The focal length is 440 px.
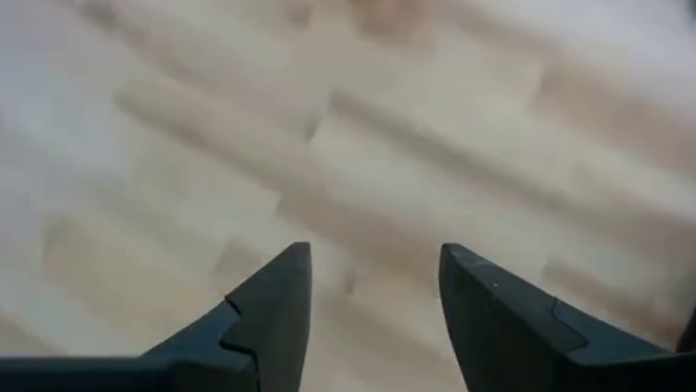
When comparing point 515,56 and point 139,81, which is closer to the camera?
point 515,56

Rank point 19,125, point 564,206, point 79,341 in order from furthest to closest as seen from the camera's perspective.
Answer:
point 19,125, point 79,341, point 564,206

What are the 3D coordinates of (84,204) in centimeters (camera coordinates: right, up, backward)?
(-20.3, -0.7, -33.5)

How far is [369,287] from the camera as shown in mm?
307

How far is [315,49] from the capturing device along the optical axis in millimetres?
329

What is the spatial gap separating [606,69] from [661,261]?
0.135 meters

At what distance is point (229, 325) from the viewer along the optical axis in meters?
0.067

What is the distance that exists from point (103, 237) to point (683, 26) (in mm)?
444

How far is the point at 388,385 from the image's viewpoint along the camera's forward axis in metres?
0.299

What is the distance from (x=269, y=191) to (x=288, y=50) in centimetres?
10.7

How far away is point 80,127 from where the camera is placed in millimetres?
341

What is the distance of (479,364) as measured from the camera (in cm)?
8.5

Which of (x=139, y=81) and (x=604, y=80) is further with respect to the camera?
(x=139, y=81)

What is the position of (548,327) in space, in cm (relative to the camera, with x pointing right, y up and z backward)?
(2.9, -1.9, -6.4)

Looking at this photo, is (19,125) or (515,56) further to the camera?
(19,125)

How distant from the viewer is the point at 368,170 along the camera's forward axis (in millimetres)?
316

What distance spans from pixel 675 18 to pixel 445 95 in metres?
0.166

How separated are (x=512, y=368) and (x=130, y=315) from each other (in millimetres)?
320

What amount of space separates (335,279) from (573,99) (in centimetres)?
20.8

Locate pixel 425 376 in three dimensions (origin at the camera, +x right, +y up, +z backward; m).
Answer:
(0.052, -0.122, -0.298)

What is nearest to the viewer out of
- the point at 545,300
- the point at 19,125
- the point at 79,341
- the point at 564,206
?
the point at 545,300

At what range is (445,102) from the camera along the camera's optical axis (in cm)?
31.5

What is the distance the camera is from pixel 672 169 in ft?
0.966
